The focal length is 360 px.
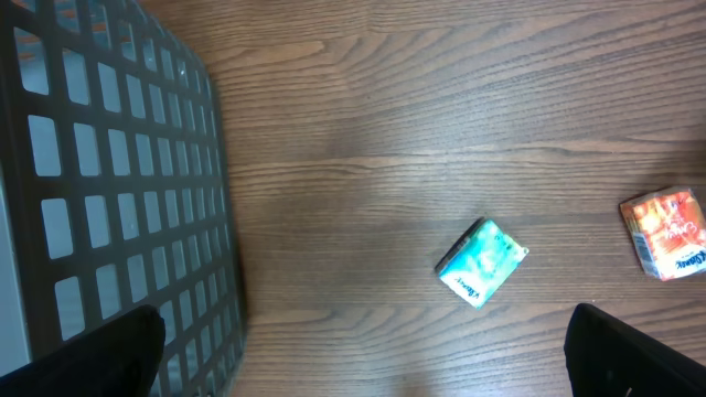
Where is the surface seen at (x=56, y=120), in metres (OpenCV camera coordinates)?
(-0.126, -0.033, 0.150)

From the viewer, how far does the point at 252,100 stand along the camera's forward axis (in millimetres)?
377

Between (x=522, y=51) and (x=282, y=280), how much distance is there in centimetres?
33.6

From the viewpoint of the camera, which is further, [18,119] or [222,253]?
[222,253]

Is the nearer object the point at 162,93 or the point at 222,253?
the point at 162,93

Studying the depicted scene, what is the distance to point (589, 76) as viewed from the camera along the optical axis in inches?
13.37

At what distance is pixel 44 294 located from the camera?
0.135 metres

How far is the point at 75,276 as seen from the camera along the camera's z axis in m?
0.150

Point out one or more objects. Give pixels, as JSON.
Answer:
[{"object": "grey mesh basket", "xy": [110, 189]}]

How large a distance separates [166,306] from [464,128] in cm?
32.7

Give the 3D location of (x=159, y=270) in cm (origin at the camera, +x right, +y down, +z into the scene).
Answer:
(-11.8, 4.3, 21.6)

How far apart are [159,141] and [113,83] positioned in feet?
0.160

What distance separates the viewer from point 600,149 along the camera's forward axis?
343 mm

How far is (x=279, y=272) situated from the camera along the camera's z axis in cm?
38.9

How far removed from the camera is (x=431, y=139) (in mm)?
360

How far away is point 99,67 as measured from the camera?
18.3 centimetres

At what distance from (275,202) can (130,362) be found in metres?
0.313

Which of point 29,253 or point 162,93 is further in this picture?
point 162,93
